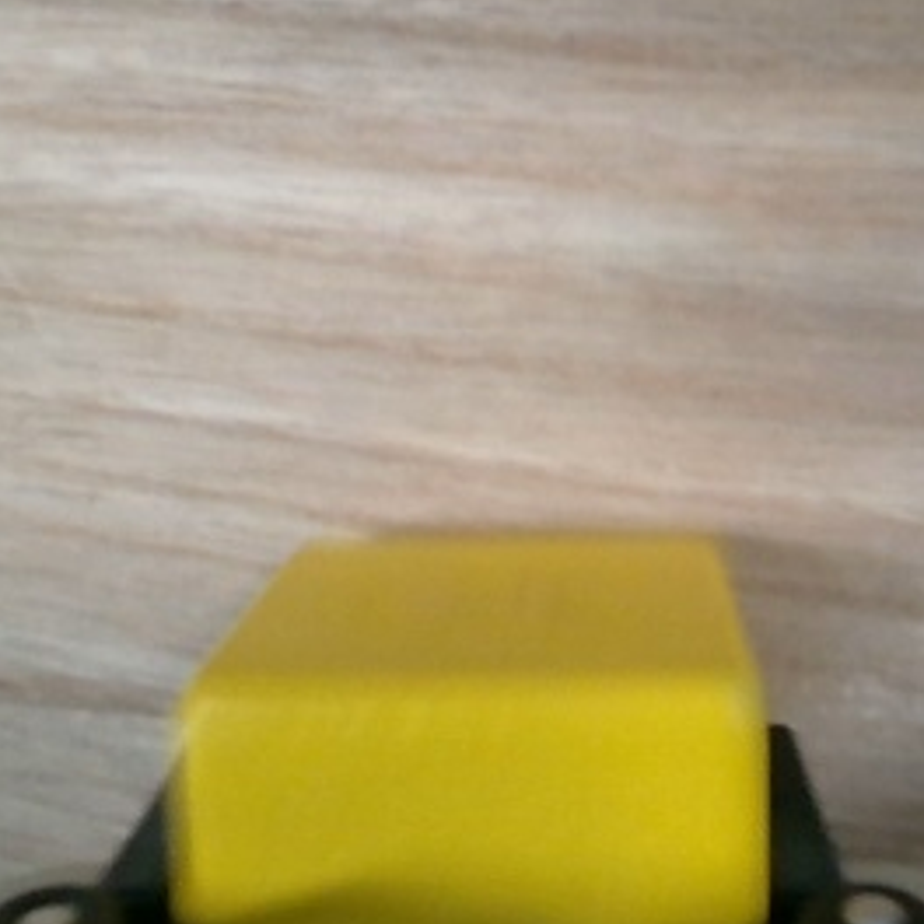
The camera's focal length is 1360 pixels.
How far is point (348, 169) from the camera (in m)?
0.159
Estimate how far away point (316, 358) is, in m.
0.163
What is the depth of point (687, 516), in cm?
16.0
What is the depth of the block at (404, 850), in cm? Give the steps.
Real size: about 5.0 cm
Opposite edges: (169, 850), (768, 850)
Apparent size = 768 - 169 = 599 px
Depth = focal length * real size / apparent size = 1360 * 5.0 / 599 = 11.4 cm
